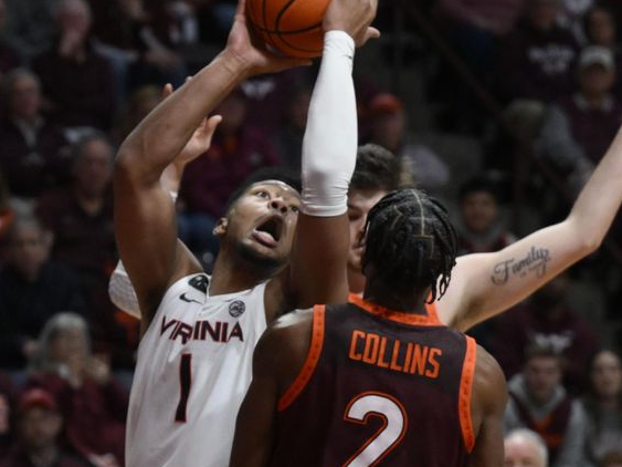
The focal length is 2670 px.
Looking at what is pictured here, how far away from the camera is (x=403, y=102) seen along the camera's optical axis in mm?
20420

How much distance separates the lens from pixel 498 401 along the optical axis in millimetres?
6420

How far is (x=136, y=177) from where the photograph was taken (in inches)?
274

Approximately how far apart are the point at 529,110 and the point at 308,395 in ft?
43.6

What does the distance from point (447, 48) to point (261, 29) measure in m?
12.1

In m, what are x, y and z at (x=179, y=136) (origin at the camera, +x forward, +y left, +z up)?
(6.90, 0.34, 0.25)

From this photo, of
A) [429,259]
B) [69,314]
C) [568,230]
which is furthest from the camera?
[69,314]

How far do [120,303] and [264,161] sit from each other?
9.98 m

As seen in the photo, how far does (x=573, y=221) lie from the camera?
25.2ft

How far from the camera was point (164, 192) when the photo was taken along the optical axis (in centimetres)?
719

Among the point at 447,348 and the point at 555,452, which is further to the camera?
the point at 555,452

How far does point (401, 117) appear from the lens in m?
18.2

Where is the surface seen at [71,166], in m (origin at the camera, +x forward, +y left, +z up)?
(17.31, 1.55, 0.43)

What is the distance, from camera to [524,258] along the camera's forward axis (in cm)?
769

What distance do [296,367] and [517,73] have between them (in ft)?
45.3

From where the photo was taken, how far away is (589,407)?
1655cm

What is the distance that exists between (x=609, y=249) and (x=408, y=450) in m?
11.7

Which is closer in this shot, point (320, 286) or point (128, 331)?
point (320, 286)

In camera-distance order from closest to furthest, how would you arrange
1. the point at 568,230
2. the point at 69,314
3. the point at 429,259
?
the point at 429,259 → the point at 568,230 → the point at 69,314

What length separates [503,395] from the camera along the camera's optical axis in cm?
644

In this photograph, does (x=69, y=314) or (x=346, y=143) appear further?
(x=69, y=314)

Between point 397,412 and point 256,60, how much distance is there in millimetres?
1240

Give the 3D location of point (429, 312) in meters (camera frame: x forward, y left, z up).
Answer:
(6.69, -0.30, -0.20)
